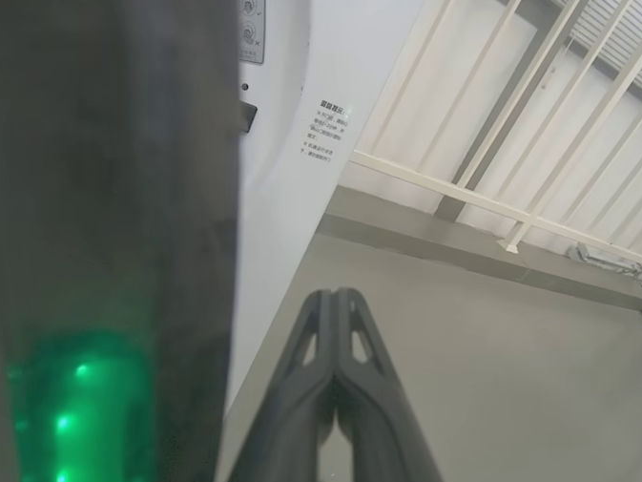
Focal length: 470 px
> Which is nearer to the camera, would you say: the spot at (375, 158) or the spot at (552, 209)?
spot at (375, 158)
> From where the camera sits, does the white railing @ (593, 106) lie nearer than the spot at (248, 342)? True or false?
False
> How far off is the spot at (367, 41) from whoever took this picture? I need it in inches.
13.1
> I'm wondering how far the white railing @ (593, 106) is from the spot at (375, 158). I need it in inches.
27.6
> Is the spot at (297, 33) less than 20 inches out from the lens? True or false?
True
